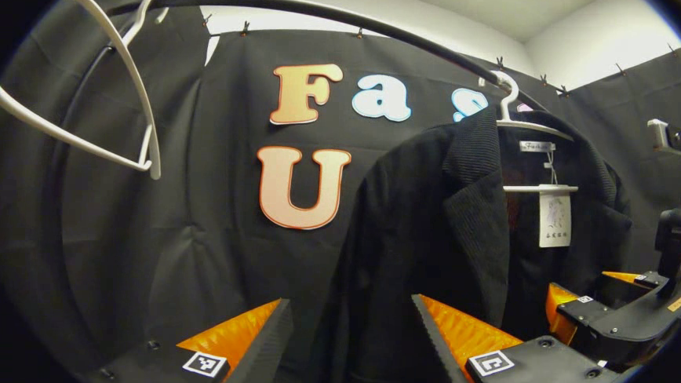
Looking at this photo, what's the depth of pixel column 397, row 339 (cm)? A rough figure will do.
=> 26 centimeters
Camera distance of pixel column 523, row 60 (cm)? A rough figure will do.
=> 143 centimeters
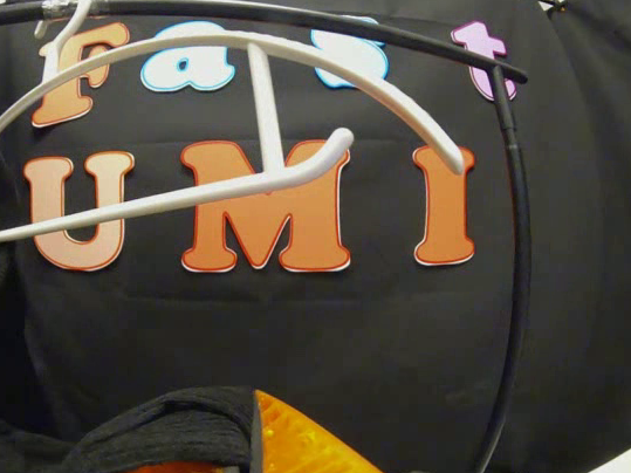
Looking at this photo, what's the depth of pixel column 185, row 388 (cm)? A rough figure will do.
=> 78 centimeters
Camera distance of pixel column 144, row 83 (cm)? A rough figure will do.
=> 78 centimeters
